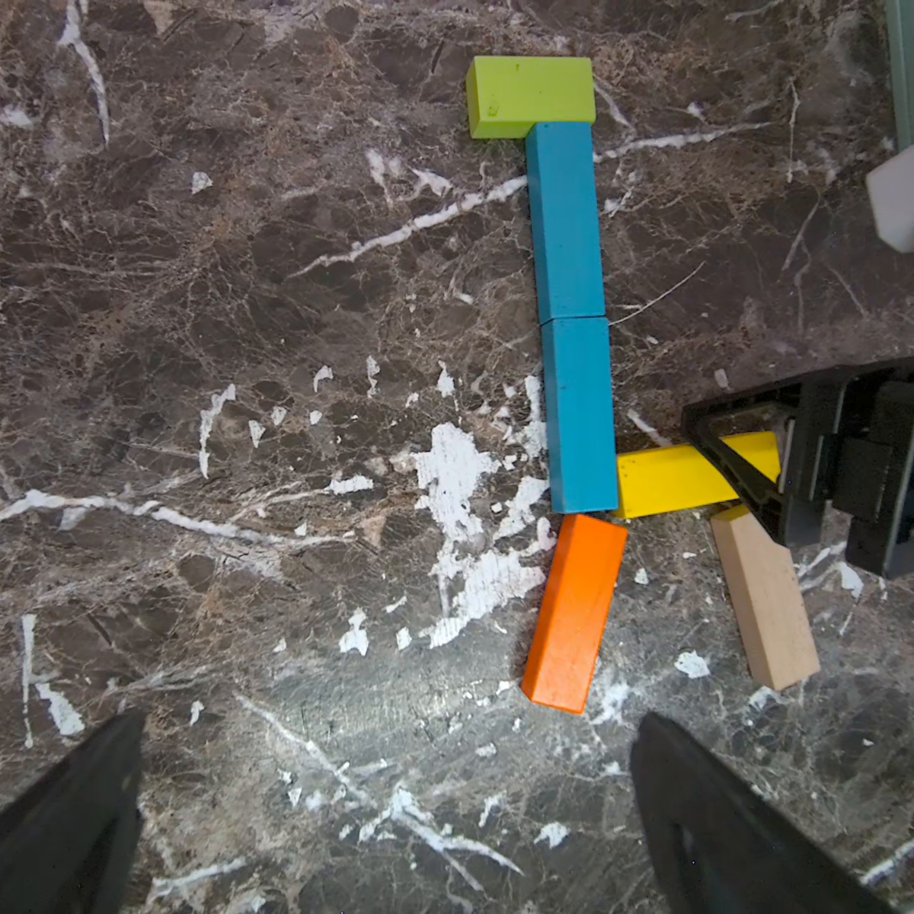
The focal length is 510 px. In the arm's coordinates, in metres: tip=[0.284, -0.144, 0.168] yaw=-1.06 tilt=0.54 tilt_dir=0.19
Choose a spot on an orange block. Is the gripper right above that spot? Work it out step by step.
Orange block: at (576, 608)
Going straight down, the gripper lands at: (329, 583)
Offset right in the picture ≈ 0.121 m
Offset up in the picture ≈ -0.013 m
Picture right, in the arm's axes = (cos(yaw), sin(yaw)) = (cos(-1.06), sin(-1.06)) = (0.489, -0.872)
Picture up, in the arm's axes = (-sin(yaw), cos(yaw)) = (0.872, 0.489)
Move = offset right · picture right + offset up · picture up = 0.121 · (0.489, -0.872) + (-0.013) · (0.872, 0.489) = (0.048, -0.112) m
Target = tip + move = (0.284, -0.144) + (0.048, -0.112) = (0.332, -0.256) m
Distance to move = √(0.048² + (-0.112)²) = 0.122 m
Lined up (within 0.02 m)? 0.122 ≥ 0.02, so no
